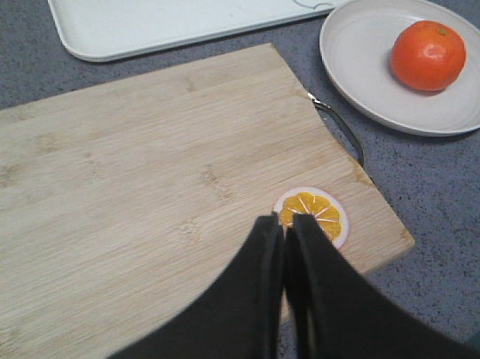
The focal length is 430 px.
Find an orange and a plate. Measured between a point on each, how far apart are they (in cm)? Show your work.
Orange: pixel (428, 50), depth ≈ 41.4 cm
Plate: pixel (361, 29), depth ≈ 49.0 cm
Gap across the image ≈ 6.4 cm
Depth gap = 49.0 − 41.4 = 7.6 cm
Distance = √(gap across the image² + depth gap²) = √(6.4² + 7.6²) = 9.9 cm
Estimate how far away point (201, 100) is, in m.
0.381
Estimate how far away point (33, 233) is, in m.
0.291
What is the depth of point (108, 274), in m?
0.283
